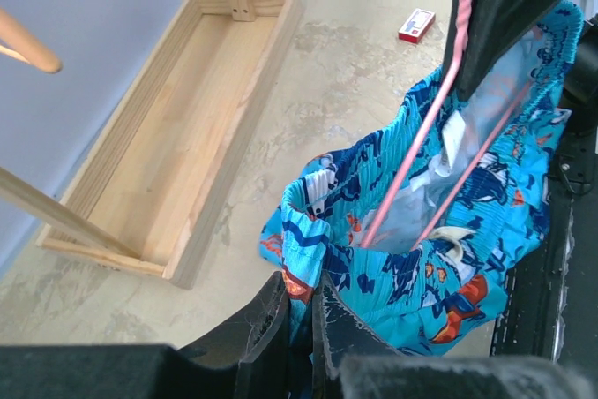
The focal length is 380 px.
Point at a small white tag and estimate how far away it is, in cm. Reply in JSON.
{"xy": [453, 130], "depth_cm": 21.4}
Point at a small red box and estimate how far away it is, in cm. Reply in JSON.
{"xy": [420, 21], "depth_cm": 66.3}
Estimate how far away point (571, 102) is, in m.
0.477
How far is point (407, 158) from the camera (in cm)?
19.0
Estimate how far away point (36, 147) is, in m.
0.626
